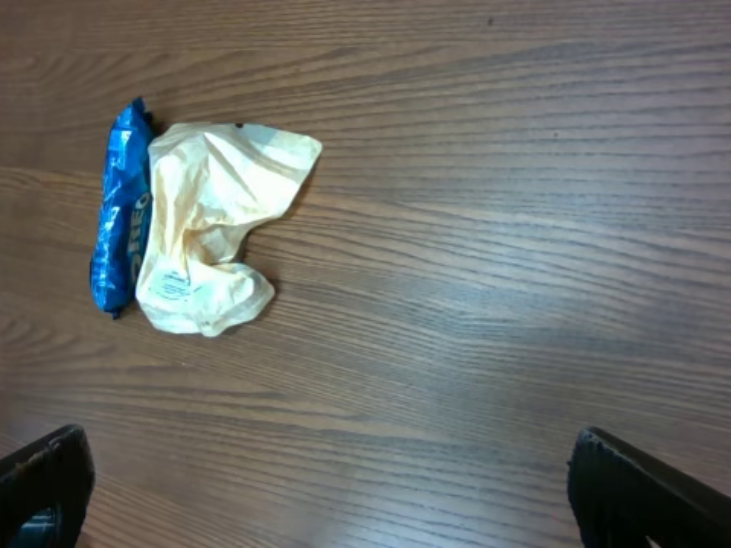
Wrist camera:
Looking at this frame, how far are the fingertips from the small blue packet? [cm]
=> Approximately 37.9 centimetres
